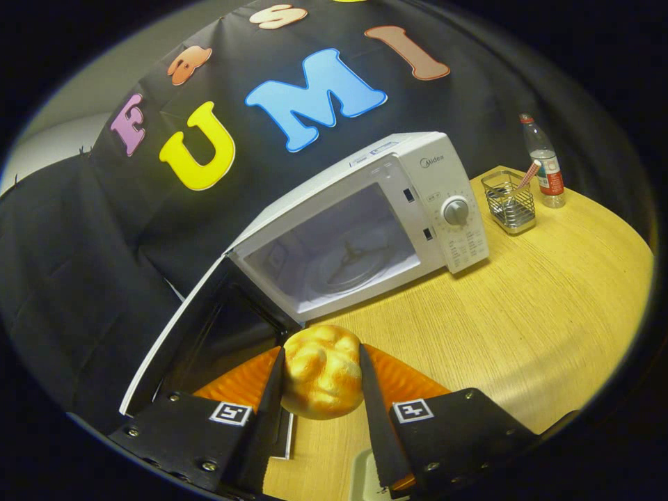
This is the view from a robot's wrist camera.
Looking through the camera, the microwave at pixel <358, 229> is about 55.6 centimetres away.
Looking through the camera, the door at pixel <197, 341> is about 20.3 centimetres away.
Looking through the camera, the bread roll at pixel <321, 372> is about 11.0 centimetres away.
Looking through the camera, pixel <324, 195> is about 29.7 centimetres away.
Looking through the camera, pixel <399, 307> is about 36.1 centimetres away.
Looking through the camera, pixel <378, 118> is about 53.3 centimetres away.
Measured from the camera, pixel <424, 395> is 7.3 centimetres away.
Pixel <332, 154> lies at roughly 60.9 centimetres from the camera.
